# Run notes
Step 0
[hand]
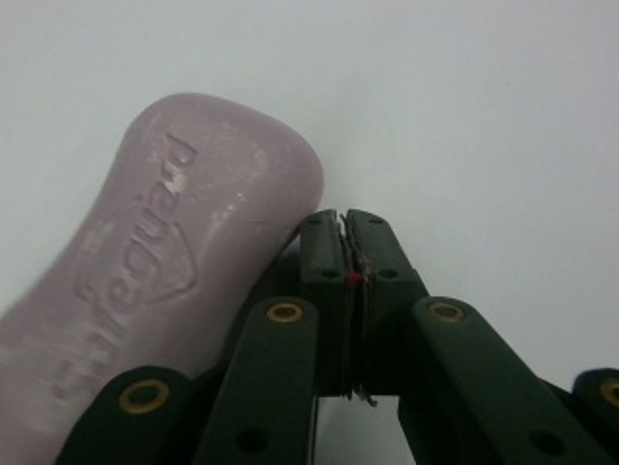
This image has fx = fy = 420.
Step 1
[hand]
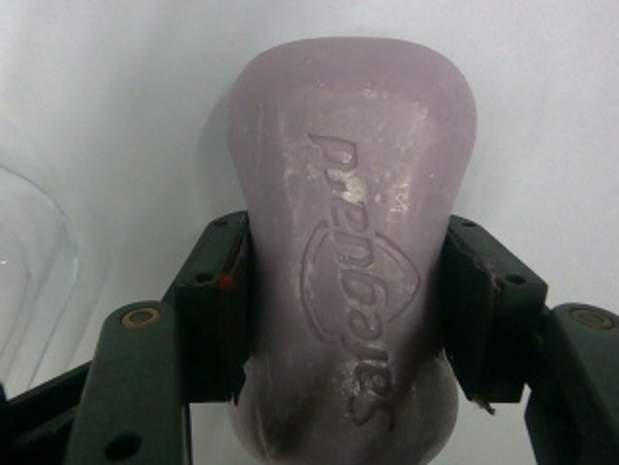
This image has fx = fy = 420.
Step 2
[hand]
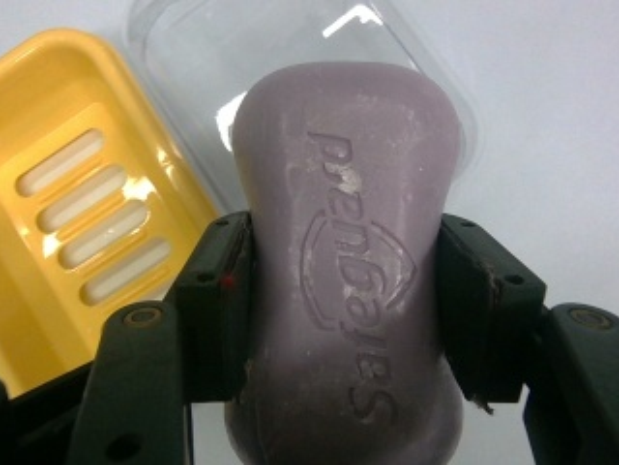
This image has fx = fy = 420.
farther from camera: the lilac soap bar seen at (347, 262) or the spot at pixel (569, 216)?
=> the spot at pixel (569, 216)
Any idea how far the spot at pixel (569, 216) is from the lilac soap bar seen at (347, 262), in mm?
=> around 138 mm
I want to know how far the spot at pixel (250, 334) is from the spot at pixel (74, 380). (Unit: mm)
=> around 31 mm
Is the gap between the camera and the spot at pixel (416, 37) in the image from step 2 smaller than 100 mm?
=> no
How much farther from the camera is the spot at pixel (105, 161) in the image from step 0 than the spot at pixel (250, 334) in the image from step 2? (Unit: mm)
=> 44 mm
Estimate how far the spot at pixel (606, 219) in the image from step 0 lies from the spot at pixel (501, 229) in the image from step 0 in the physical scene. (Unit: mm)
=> around 33 mm
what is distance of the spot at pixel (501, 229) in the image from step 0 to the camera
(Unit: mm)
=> around 124 mm
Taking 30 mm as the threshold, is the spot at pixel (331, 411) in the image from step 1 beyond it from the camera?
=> yes
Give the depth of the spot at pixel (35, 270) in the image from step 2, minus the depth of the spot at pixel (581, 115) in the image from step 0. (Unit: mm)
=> 27 mm
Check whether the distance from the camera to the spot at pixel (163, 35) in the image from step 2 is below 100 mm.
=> no
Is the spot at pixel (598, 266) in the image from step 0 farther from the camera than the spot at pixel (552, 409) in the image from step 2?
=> yes
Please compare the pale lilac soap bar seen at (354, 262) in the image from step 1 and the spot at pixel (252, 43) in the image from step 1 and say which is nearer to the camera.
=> the pale lilac soap bar seen at (354, 262) in the image from step 1
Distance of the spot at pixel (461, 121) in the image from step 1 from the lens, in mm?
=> around 78 mm
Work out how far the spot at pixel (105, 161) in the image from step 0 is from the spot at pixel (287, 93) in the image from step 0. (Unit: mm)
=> around 61 mm
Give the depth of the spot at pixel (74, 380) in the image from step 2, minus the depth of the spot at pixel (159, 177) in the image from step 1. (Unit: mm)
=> -44 mm
